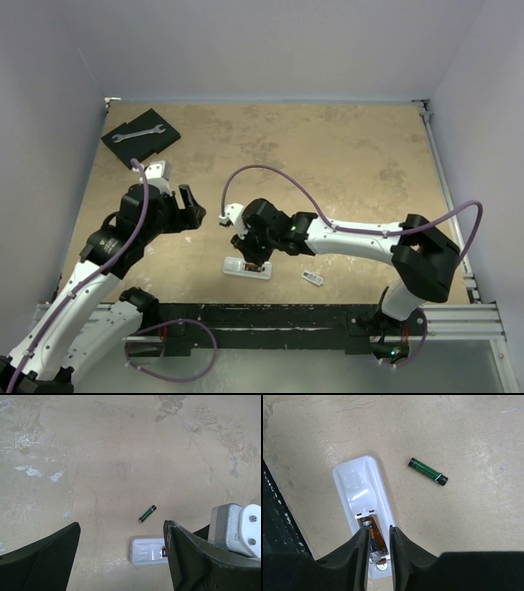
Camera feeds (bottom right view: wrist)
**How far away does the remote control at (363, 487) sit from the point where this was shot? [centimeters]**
About 17.6 cm

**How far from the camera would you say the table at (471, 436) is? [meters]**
About 0.183 m

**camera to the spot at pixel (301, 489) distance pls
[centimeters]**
About 20.3 cm

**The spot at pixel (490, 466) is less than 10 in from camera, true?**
Yes

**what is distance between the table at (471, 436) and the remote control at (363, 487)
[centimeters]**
About 12.1 cm

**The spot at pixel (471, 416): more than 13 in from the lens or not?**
No

